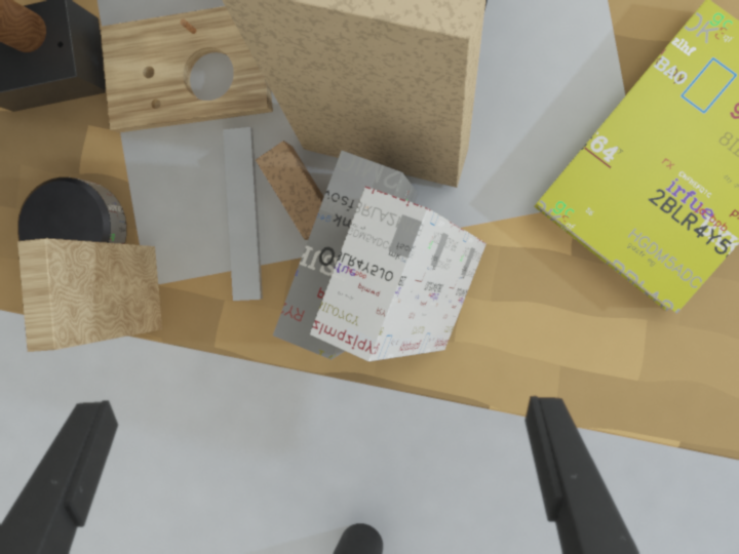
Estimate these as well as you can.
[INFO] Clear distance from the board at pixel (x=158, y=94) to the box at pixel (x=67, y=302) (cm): 10
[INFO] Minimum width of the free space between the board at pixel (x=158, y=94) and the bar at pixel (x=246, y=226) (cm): 1
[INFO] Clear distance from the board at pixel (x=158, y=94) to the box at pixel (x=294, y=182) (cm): 3
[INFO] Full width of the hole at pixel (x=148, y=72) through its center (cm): 1
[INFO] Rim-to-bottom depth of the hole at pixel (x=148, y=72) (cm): 1
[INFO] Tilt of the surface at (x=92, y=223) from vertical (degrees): 90
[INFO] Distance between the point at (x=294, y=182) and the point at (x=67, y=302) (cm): 19
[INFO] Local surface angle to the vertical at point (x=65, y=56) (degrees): 90
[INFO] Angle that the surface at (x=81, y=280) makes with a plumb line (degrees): 0
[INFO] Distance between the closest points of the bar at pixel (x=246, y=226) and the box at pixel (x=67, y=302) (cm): 7
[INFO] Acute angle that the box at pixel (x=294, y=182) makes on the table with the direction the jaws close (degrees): 58
